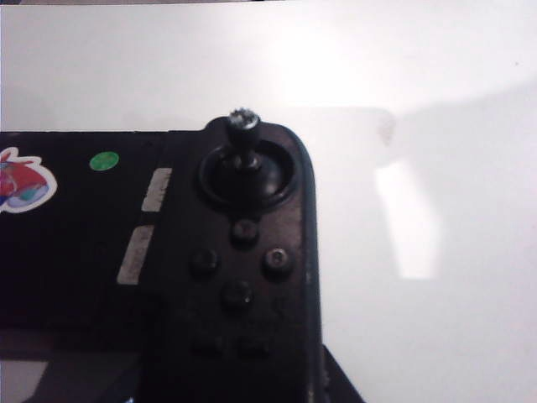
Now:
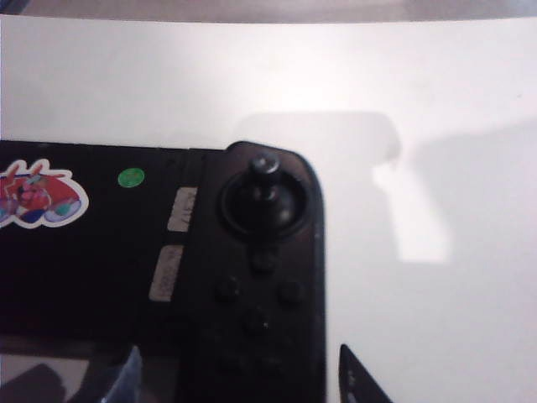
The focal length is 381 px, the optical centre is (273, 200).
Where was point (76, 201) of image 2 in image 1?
[43, 186]
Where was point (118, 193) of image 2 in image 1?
[89, 177]
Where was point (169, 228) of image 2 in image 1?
[143, 209]
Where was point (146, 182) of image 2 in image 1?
[120, 165]
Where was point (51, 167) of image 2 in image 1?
[19, 154]
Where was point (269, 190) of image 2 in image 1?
[251, 156]
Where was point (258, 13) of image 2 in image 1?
out of view
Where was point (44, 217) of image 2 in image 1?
[7, 204]
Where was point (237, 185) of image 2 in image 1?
[217, 157]
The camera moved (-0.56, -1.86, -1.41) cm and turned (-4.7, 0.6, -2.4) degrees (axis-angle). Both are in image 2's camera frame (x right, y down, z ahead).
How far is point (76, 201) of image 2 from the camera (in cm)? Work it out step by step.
Same point in image 1: (43, 186)
Lens distortion: small
With the camera's turn undone = (43, 186) rotated by (4.7, -0.6, 2.4) degrees = (37, 144)
Disparity in y = 144 - 201 = -57 px
Pixels from centre = 144 - 200 = -56 px
Depth = (focal length * move down - pixels from centre * move ahead) / disparity = (381 * (-1.86) - (-56) * (-1.41)) / (-57) = (-708.66 - 78.96) / (-57) = -787.62 / (-57) = 13.8 cm
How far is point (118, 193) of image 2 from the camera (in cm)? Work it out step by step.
Same point in image 1: (89, 177)
Lens distortion: small
With the camera's turn undone = (89, 177) rotated by (4.7, -0.6, 2.4) degrees = (84, 137)
Disparity in y = 137 - 193 = -56 px
Pixels from centre = 137 - 200 = -63 px
Depth = (focal length * move down - pixels from centre * move ahead) / disparity = (381 * (-1.86) - (-63) * (-1.41)) / (-56) = (-708.66 - 88.83) / (-56) = -797.49 / (-56) = 14.2 cm
